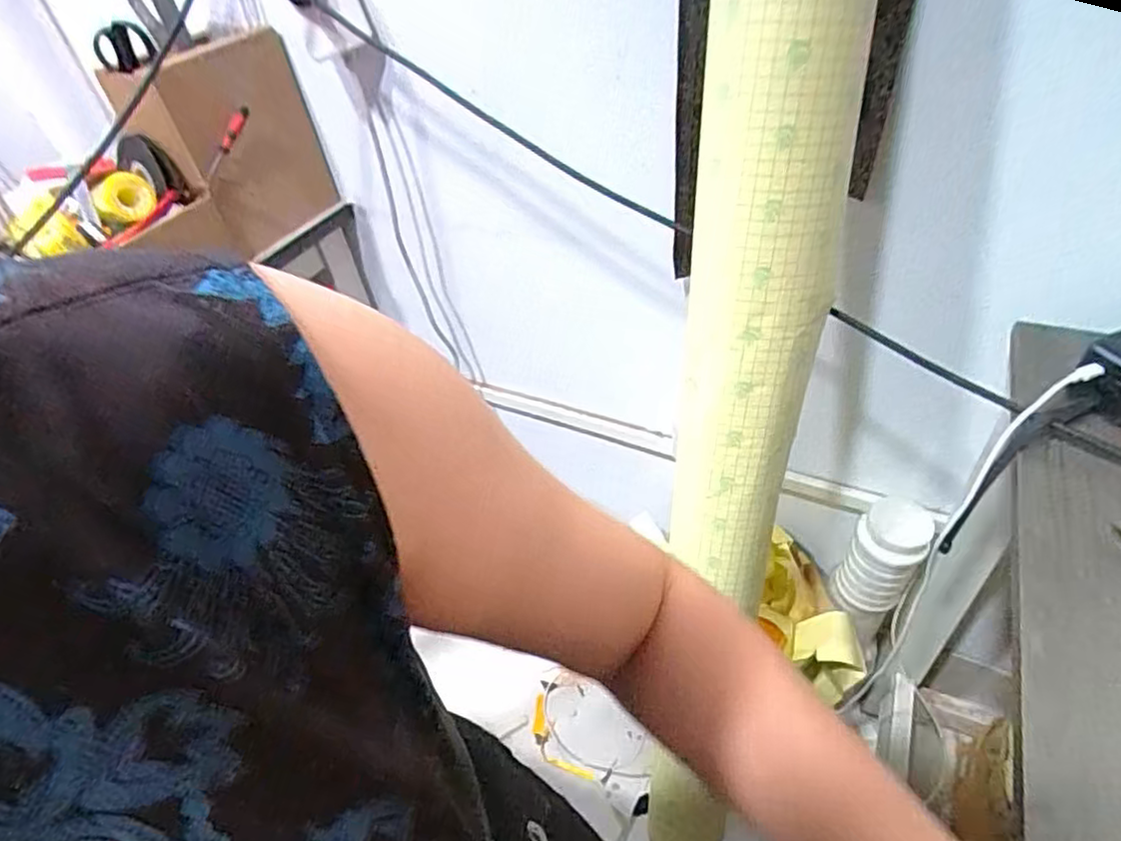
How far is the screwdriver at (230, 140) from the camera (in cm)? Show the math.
Edge pixels: (246, 106), (206, 182)
Real size across the line of sight ≈ 10.5 cm
Size in pixels = √((246 - 206)² + (182 - 106)²) = 86 px
Focal length ≈ 630 px
Distance from the camera = focal length × real size / size in pixels = 630 × 10.5 / 86 = 76.9 cm
